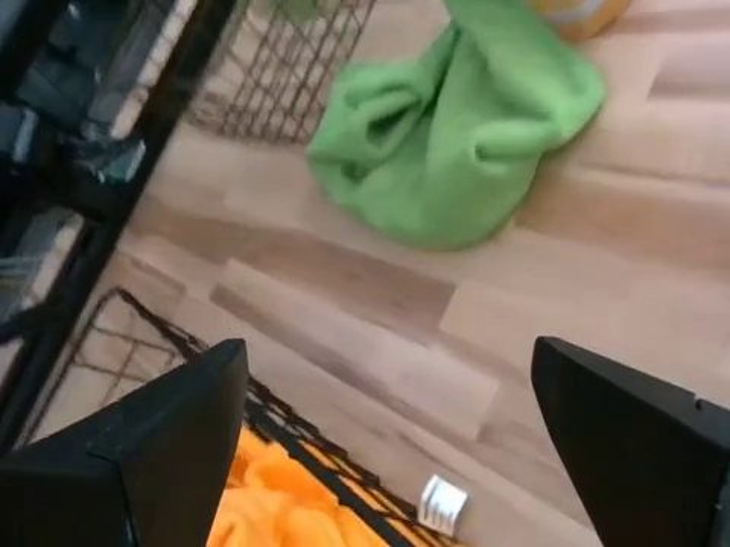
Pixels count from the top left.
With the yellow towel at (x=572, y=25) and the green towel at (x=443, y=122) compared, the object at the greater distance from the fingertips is the yellow towel.
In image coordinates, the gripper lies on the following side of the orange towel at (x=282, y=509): right.
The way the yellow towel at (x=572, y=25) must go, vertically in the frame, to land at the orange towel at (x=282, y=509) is down.
